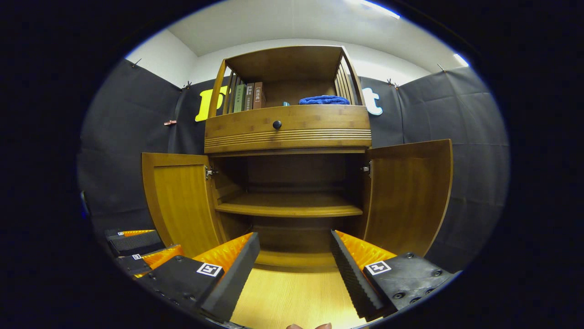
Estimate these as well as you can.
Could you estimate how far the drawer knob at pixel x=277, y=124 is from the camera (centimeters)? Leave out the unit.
39.0
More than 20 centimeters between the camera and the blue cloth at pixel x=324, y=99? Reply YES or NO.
YES
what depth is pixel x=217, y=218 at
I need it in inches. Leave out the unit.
18.5
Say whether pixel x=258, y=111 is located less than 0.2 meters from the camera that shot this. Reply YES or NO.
NO
